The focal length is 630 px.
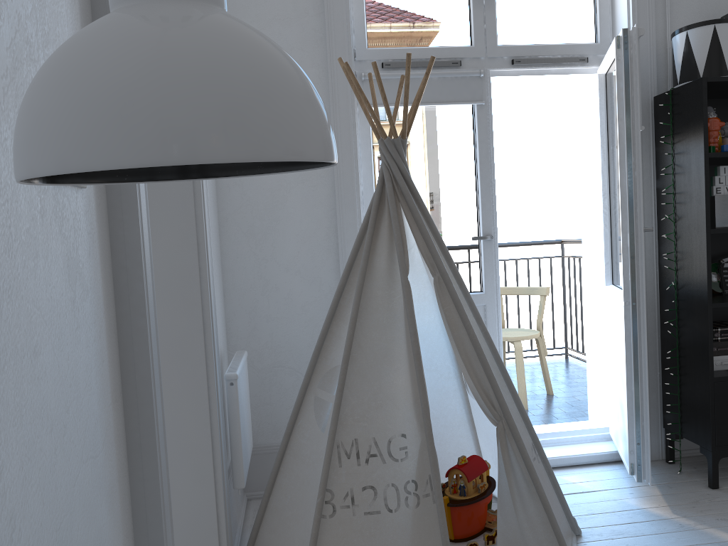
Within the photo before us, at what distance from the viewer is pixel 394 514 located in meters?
1.82

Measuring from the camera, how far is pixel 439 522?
1.72m

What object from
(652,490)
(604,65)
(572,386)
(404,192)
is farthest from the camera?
(572,386)

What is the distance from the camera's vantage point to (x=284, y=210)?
8.97 ft

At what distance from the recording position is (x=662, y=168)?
111 inches

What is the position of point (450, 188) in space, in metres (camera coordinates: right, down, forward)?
(0.40, -0.42, 2.95)

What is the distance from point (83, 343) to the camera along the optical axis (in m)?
0.90

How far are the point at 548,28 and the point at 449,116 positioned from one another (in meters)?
0.63

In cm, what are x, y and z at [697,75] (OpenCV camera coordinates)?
(137, -84, 259)

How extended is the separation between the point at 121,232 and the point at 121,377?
0.25 meters

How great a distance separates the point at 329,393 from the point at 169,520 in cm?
96

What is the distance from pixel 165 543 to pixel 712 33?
2707 millimetres

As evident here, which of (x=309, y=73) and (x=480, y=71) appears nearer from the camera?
(x=309, y=73)

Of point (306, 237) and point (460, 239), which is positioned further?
point (460, 239)

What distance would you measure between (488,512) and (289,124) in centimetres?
228

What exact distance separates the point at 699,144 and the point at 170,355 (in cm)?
218

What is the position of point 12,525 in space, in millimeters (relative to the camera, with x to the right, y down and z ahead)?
(-361, 254, 647)

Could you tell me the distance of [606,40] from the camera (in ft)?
9.79

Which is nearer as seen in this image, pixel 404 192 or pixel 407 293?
pixel 407 293

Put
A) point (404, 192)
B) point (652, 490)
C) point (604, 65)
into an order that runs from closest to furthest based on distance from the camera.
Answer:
point (404, 192) → point (652, 490) → point (604, 65)

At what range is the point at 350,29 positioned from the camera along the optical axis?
269cm

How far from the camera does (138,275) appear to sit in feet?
3.51

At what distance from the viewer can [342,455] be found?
1886 mm
